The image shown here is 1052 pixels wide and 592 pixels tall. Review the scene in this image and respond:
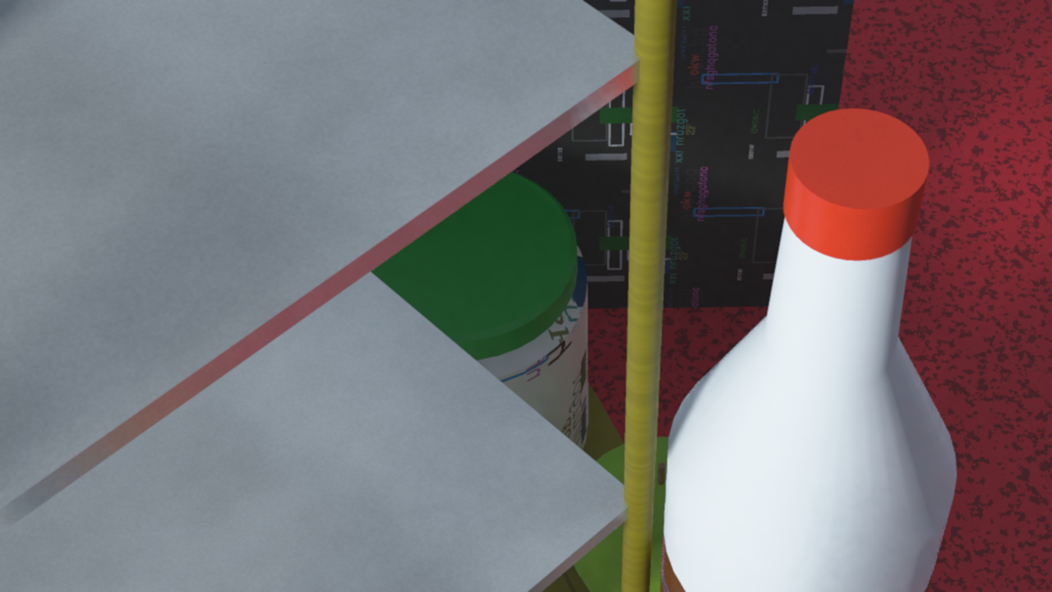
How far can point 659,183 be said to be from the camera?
1.316 feet

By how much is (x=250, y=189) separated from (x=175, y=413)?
0.609 feet

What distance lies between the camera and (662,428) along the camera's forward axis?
28.61 inches

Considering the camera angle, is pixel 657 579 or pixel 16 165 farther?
pixel 657 579

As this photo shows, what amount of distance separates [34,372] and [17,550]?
18.6 cm

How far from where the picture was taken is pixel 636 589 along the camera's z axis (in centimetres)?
53.4

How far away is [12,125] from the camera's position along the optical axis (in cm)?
36.7

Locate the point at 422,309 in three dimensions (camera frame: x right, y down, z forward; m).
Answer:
(-0.035, 0.005, 0.624)

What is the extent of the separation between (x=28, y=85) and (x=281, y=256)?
0.07m

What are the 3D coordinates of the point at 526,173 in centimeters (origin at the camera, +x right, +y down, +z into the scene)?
(0.0, -4.6, 70.1)

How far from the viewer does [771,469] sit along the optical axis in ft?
1.50

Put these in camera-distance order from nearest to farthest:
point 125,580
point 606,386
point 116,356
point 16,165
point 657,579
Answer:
point 116,356 → point 16,165 → point 125,580 → point 657,579 → point 606,386

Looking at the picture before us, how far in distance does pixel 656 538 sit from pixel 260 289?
317 mm

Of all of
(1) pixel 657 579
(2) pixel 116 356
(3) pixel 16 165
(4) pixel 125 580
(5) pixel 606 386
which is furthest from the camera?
(5) pixel 606 386

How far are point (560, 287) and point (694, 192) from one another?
0.335 ft

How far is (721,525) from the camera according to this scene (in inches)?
18.65

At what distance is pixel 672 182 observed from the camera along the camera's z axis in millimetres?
705

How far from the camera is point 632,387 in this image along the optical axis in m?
0.46

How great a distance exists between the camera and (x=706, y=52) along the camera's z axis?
65.3 cm

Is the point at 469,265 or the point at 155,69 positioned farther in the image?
the point at 469,265

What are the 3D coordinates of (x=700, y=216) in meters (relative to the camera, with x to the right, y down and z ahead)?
(0.068, -0.031, 0.720)

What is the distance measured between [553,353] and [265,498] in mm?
159
